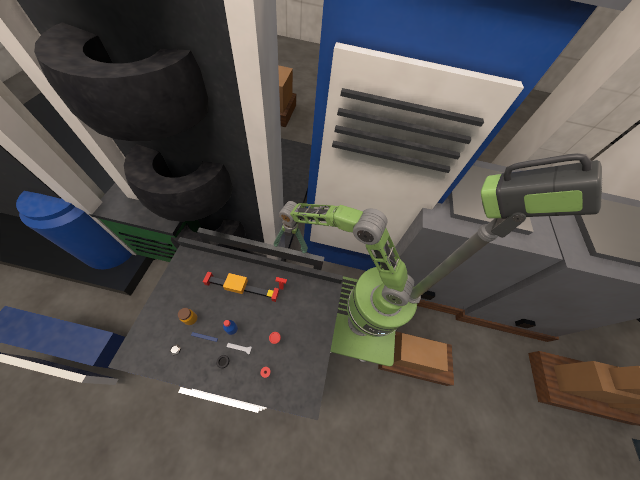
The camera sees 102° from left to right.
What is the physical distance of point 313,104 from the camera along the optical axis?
13.659 feet

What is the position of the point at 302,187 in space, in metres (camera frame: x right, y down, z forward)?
(-0.208, -0.623, 3.062)

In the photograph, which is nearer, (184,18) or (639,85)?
(184,18)

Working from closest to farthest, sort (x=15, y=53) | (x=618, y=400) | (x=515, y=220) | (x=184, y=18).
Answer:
(x=515, y=220) → (x=184, y=18) → (x=15, y=53) → (x=618, y=400)

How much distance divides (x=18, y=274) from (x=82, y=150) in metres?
1.524

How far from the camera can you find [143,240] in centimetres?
211.0

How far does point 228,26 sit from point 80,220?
1.814 meters

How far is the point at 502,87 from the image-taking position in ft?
3.351

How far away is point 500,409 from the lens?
2.160 m

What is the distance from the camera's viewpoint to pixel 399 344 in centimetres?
206.0

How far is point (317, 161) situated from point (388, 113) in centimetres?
54.4

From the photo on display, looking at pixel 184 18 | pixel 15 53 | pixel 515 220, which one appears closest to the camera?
pixel 515 220

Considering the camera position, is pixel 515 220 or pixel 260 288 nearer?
pixel 515 220

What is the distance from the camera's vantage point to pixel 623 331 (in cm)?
263.6

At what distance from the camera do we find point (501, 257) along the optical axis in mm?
1665

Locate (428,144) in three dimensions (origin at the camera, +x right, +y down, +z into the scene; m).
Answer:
(0.542, -0.477, 1.291)

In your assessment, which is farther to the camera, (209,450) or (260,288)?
(209,450)

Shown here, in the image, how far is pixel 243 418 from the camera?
1.959 m

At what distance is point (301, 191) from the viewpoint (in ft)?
9.934

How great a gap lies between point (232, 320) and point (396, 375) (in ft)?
5.150

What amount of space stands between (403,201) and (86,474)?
276.8cm

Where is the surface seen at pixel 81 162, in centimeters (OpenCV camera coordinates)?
(-270.9, -88.0, 293.2)

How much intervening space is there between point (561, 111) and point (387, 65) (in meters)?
2.507
